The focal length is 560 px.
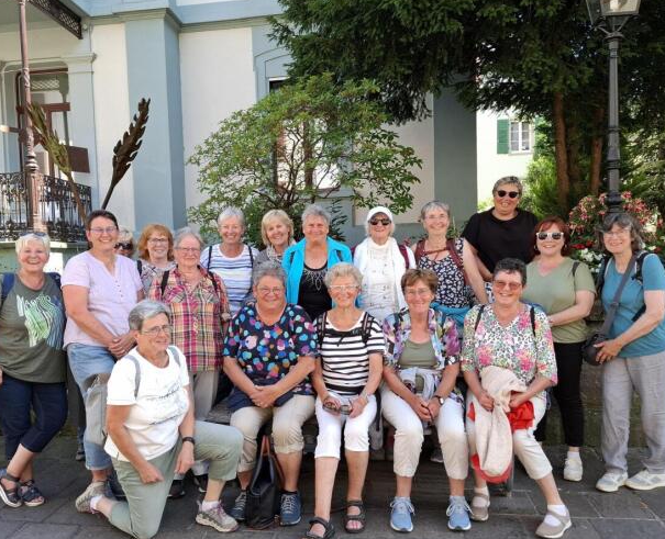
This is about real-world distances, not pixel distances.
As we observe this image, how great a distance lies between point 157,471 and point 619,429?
9.93ft

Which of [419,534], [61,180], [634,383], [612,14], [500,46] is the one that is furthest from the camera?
[61,180]

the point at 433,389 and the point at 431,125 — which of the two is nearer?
the point at 433,389

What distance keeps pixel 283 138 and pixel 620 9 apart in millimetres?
3520

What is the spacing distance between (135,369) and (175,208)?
7913 millimetres

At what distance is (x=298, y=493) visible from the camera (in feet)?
11.5

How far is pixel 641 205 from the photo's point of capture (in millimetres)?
6044

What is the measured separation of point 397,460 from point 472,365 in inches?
30.2

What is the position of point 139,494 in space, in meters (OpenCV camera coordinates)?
(-1.11, 1.29, 3.16)

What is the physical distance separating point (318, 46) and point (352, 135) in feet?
4.25

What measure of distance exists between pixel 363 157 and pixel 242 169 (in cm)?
140

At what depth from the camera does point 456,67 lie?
22.8ft

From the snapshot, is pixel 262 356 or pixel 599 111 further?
pixel 599 111

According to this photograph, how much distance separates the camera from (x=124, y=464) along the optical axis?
124 inches

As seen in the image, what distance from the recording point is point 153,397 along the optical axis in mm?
3129

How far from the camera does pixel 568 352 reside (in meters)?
3.88

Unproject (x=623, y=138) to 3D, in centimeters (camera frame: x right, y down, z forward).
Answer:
(524, -235, 1016)

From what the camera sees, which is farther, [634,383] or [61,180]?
[61,180]

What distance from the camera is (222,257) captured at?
14.2 ft

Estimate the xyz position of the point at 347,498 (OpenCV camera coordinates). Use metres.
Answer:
(0.10, 1.43, 3.43)

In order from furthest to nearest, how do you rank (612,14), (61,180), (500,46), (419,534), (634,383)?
(61,180)
(500,46)
(612,14)
(634,383)
(419,534)

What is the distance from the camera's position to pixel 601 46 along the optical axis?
256 inches

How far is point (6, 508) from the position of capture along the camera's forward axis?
3638mm
